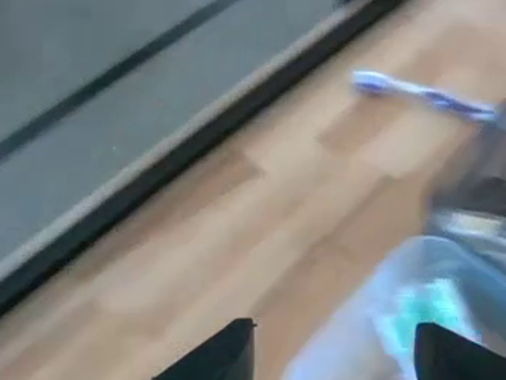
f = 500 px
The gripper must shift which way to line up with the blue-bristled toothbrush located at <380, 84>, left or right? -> right
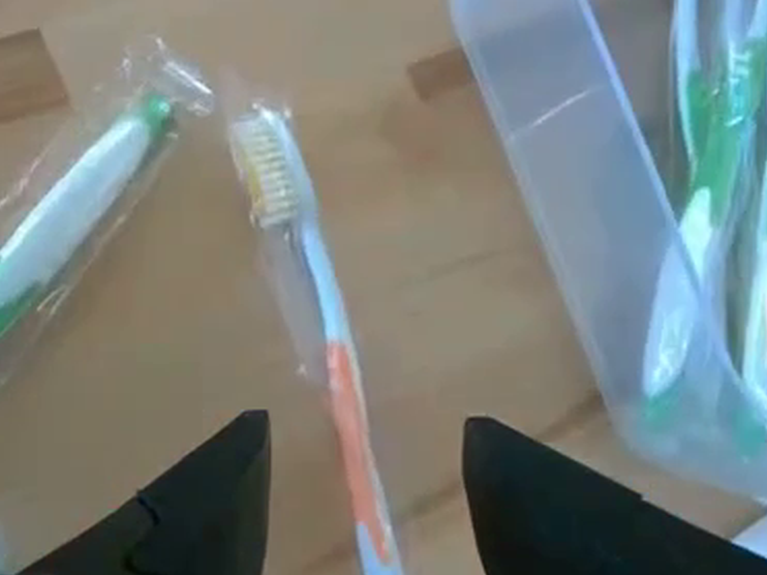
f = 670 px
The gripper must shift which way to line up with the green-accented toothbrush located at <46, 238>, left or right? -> left
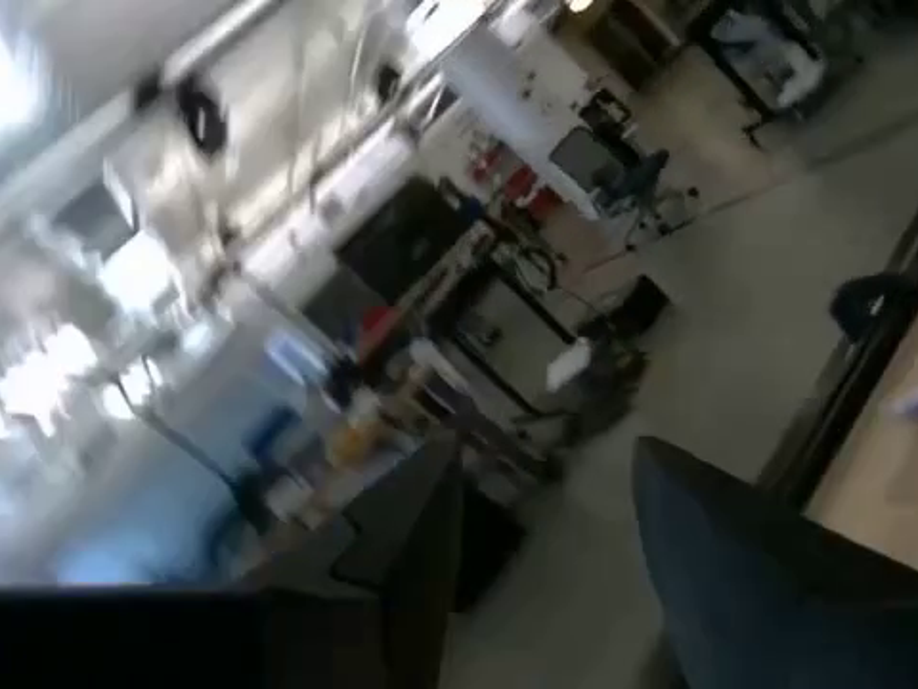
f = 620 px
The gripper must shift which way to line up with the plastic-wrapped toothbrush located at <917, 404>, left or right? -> right
